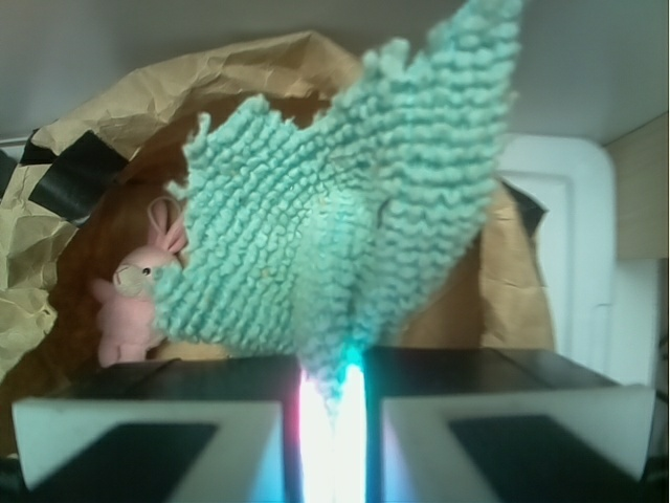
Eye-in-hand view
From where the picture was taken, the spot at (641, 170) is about 7 inches away.
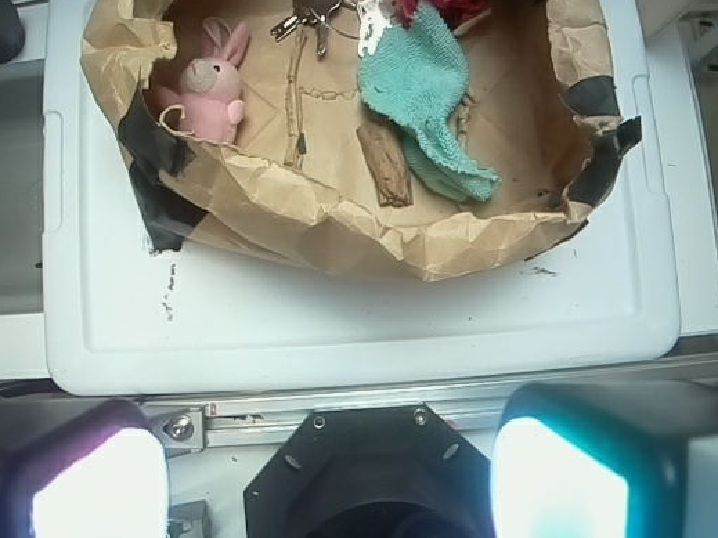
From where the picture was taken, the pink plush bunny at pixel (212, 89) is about 10 inches away.
